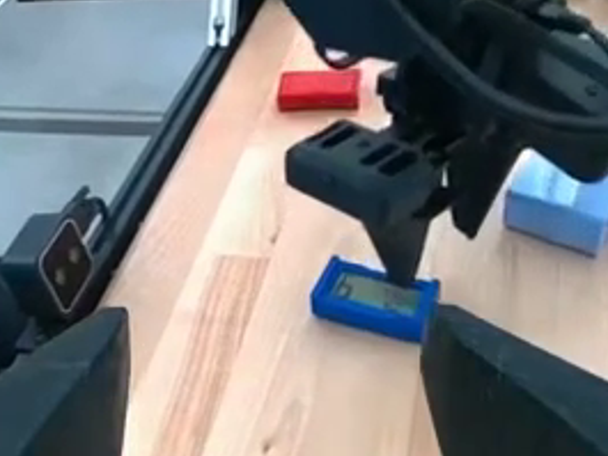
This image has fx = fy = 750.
Less than 20 cm between the lens and pixel (17, 255)?
a: No b: Yes
a: No

Tell me the distance between the camera and pixel (606, 269).
a: 43 cm b: 20 cm c: 9 cm
a: 43 cm

Any idea how far pixel (166, 232) is from pixel (51, 452)?
a: 70 cm b: 42 cm c: 25 cm
b: 42 cm

